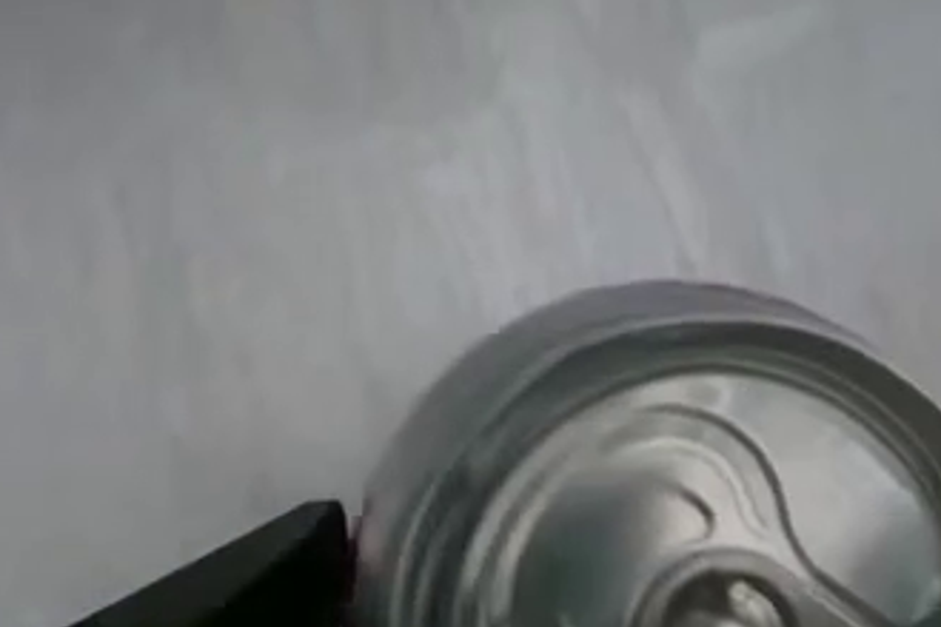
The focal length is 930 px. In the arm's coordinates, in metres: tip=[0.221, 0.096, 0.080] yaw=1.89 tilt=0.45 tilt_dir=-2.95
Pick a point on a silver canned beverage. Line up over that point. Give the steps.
Silver canned beverage: at (694, 588)
Where the gripper would land: (679, 545)
Gap right in the picture ≈ -0.004 m
Gap up in the picture ≈ -0.002 m
Picture right, in the arm's axes = (cos(yaw), sin(yaw)) = (cos(1.89), sin(1.89)) = (-0.314, 0.949)
Picture up, in the arm's axes = (-sin(yaw), cos(yaw)) = (-0.949, -0.314)
Move = gap right * picture right + gap up * picture up = -0.004 * (-0.314, 0.949) + (-0.002) * (-0.949, -0.314) = (0.003, -0.003) m
Goal = tip + move = (0.221, 0.096) + (0.003, -0.003) = (0.224, 0.093) m
Distance to move = sqrt(0.003^2 + (-0.003)^2) = 0.004 m
Lined up to begin with (within 0.02 m)? 0.004 < 0.02, so yes
